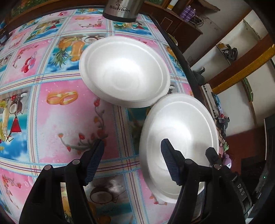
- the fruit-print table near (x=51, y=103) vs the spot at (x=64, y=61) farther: spot at (x=64, y=61)
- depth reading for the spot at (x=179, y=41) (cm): 105
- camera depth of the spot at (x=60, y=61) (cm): 15
